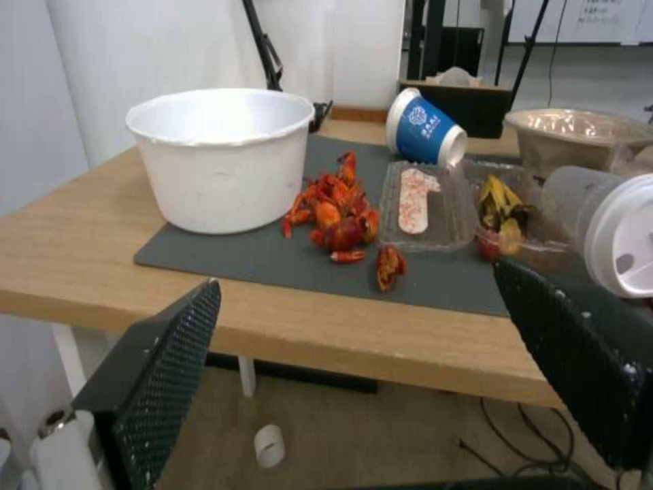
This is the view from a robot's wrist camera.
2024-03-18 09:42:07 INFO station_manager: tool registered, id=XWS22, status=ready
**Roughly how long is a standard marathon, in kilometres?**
About 42.2 kilometres

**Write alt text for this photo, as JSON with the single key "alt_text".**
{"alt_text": "A wooden table with a grey mat holding a white tub, a pile of red shells, food scraps and used containers, seen between two black gripper fingers"}

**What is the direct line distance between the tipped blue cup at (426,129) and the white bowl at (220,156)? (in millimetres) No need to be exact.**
318

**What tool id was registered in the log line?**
XWS22

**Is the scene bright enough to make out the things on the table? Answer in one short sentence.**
Yes, the tabletop is well lit and the things on it are easy to make out.

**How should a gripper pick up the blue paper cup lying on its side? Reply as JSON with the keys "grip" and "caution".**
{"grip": "Close gently around the sides of the cup", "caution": "Squeezing hard could crush the paper, and any liquid left inside could spill"}

